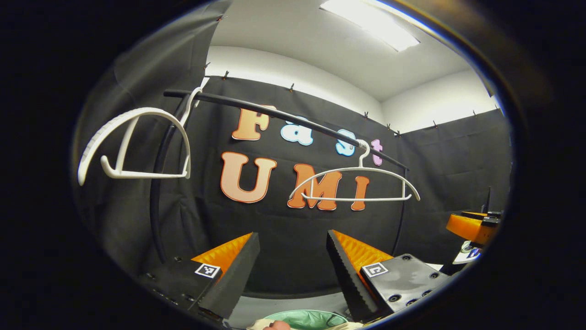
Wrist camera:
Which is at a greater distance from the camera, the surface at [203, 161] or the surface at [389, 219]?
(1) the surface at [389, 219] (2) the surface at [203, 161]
(1) the surface at [389, 219]
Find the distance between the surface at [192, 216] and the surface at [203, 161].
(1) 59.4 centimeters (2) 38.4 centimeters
(2) 38.4 centimeters
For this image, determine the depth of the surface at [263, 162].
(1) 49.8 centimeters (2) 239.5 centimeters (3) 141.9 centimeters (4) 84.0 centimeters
(4) 84.0 centimeters
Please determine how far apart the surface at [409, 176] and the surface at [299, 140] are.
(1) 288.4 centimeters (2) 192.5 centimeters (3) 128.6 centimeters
(3) 128.6 centimeters
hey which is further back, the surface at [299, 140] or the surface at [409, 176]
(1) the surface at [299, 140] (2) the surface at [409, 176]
(2) the surface at [409, 176]
